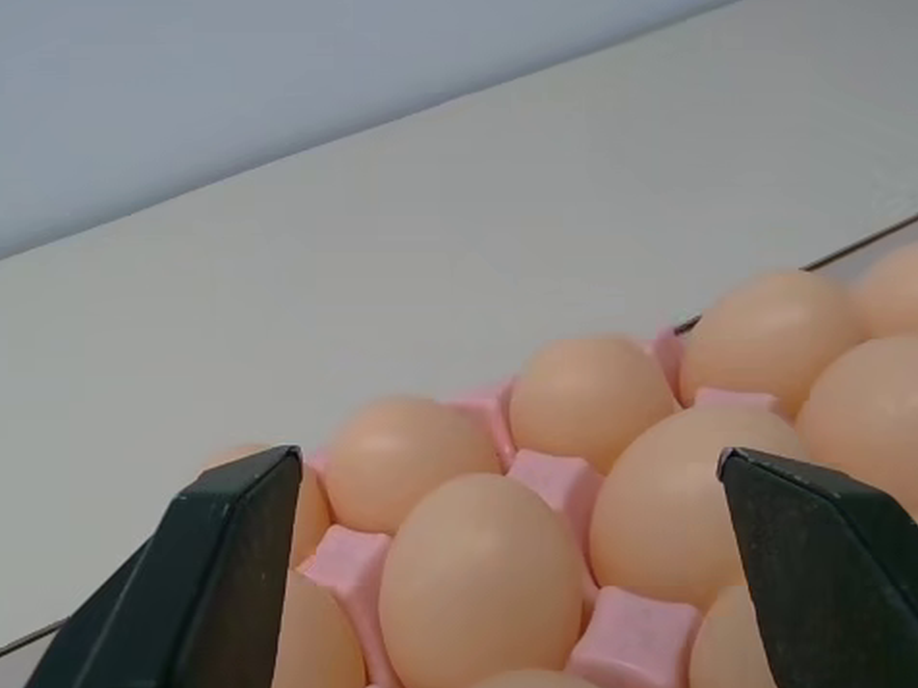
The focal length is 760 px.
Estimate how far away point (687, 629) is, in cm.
12.8
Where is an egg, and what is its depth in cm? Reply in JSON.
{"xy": [479, 582], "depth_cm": 13.4}
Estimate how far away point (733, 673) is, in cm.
11.1
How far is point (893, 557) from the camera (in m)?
0.07
